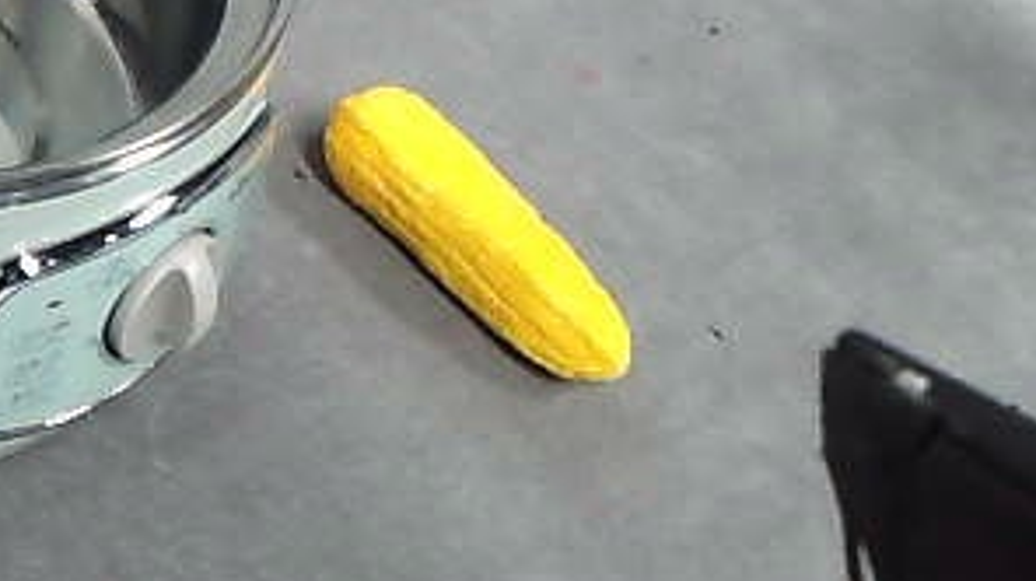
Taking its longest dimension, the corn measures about 5 in.
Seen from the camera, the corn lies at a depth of 22 in.
